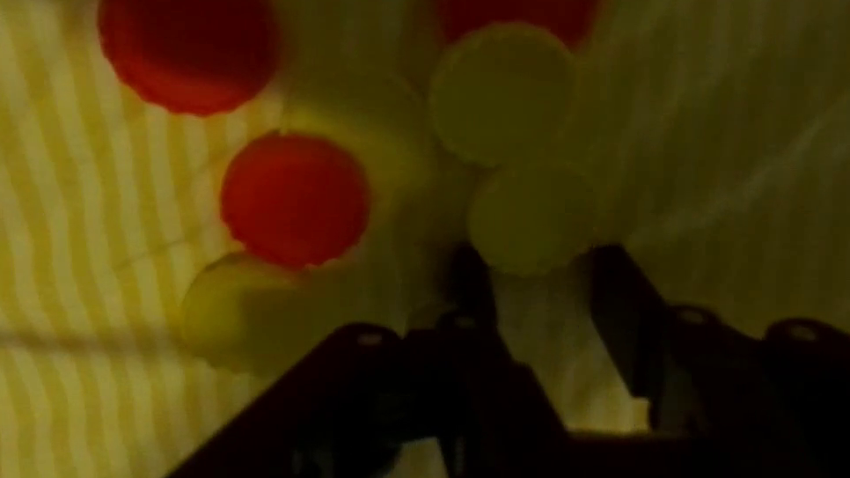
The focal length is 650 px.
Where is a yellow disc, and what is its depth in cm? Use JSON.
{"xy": [531, 216], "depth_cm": 14.2}
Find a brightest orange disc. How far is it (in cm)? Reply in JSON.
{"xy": [296, 199], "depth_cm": 13.3}
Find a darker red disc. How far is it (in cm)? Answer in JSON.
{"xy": [187, 28], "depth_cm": 11.7}
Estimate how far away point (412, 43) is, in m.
0.127
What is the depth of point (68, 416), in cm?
15.1
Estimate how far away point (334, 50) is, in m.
0.126
